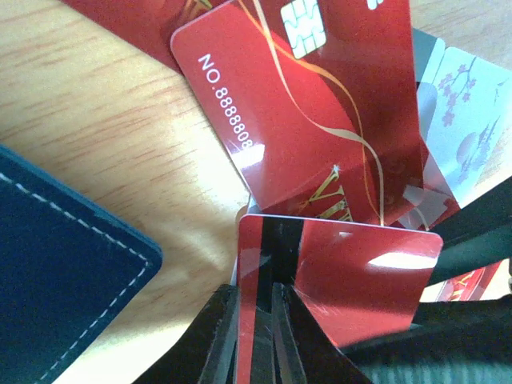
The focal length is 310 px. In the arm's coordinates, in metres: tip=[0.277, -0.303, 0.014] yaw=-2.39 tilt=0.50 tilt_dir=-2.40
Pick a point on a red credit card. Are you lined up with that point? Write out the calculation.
Red credit card: at (317, 128)
Going straight down, the gripper lands at: (255, 300)
Gap right in the picture ≈ 0.017 m
Gap up in the picture ≈ 0.052 m
Picture right, in the arm's axes = (cos(yaw), sin(yaw)) = (cos(-2.39), sin(-2.39)) = (-0.731, -0.683)
Picture up, in the arm's axes = (-sin(yaw), cos(yaw)) = (0.683, -0.731)
Move = gap right · picture right + gap up · picture up = 0.017 · (-0.731, -0.683) + 0.052 · (0.683, -0.731) = (0.023, -0.050) m
Target = tip + move = (0.277, -0.303) + (0.023, -0.050) = (0.300, -0.353) m
Length of the move = √(0.023² + (-0.050)²) = 0.055 m
Lined up (within 0.02 m)? 0.055 ≥ 0.02, so no
